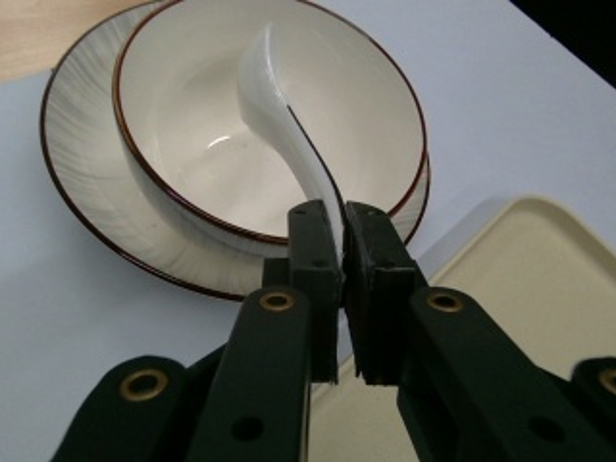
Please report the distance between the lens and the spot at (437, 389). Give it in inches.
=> about 2.5 in
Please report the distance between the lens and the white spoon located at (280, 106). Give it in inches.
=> about 5.4 in
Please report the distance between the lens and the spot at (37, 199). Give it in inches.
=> about 7.1 in
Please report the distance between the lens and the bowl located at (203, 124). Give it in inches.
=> about 7.9 in
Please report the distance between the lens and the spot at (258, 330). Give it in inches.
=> about 2.6 in
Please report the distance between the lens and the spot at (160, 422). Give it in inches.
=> about 2.0 in
